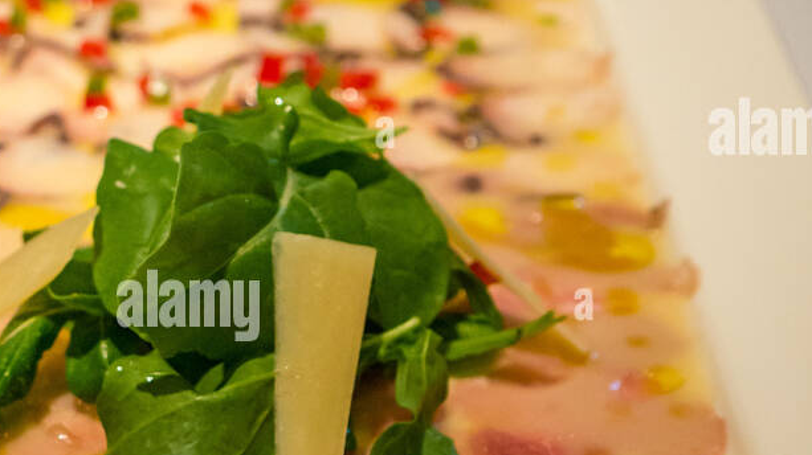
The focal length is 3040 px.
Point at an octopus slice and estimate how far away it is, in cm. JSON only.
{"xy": [527, 69], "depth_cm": 59.1}
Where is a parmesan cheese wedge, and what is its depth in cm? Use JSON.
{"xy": [314, 373], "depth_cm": 47.8}
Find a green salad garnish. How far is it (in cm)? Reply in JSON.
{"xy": [207, 349], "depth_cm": 48.7}
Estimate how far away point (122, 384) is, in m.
0.486
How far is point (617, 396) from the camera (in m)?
0.504
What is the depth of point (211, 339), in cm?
48.7
